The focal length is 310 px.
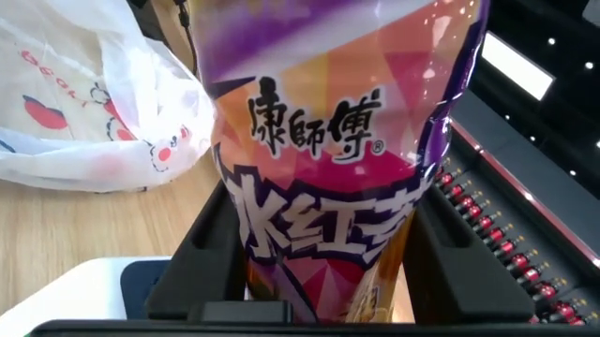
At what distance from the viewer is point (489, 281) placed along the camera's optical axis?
0.229 ft

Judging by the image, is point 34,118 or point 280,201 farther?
point 34,118

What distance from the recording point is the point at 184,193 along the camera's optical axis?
12.98 inches

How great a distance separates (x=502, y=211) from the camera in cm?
174.0

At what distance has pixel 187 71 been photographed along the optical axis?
15.13 inches

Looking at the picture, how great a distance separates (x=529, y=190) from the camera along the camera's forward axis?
1.798m

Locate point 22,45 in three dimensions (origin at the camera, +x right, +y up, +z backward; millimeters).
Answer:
(-229, 102, -256)

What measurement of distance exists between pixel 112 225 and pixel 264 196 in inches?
7.75

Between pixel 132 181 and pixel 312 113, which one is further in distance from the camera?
pixel 132 181

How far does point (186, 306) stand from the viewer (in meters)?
0.064

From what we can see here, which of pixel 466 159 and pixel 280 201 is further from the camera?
pixel 466 159

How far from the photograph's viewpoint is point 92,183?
20.0cm

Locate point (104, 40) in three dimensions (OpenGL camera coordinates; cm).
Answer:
(-21.3, 14.0, -33.8)

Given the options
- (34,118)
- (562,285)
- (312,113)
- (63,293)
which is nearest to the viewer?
(312,113)

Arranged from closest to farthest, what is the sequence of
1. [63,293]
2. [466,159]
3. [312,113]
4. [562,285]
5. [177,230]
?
[312,113] < [63,293] < [177,230] < [562,285] < [466,159]

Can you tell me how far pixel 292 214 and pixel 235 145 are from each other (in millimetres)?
21

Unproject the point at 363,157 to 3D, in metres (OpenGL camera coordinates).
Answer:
(0.013, 0.002, -0.064)

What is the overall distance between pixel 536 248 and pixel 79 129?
2031 millimetres

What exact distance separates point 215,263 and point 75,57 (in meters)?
0.334

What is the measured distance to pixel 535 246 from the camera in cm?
162.3

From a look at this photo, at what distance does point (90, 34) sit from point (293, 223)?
14.63 inches

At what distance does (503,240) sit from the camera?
164.8 cm

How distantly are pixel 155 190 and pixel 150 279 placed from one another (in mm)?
168
